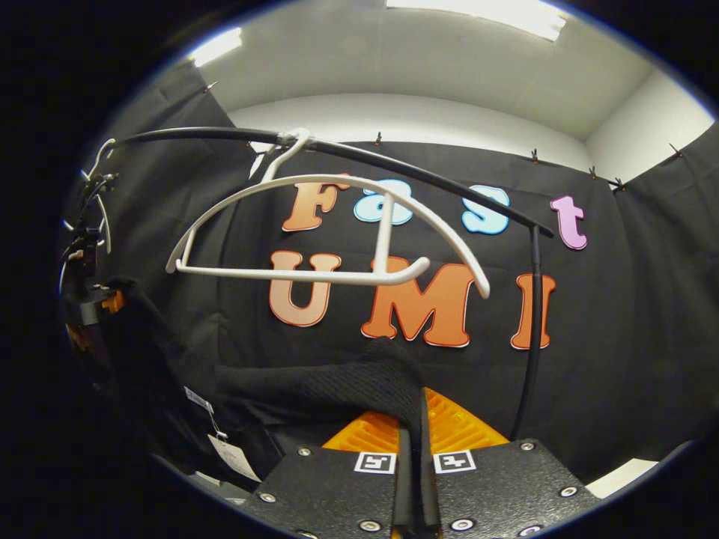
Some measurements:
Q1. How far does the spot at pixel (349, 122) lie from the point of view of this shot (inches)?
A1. 55

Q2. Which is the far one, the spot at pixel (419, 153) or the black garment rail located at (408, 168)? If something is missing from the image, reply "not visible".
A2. spot at pixel (419, 153)

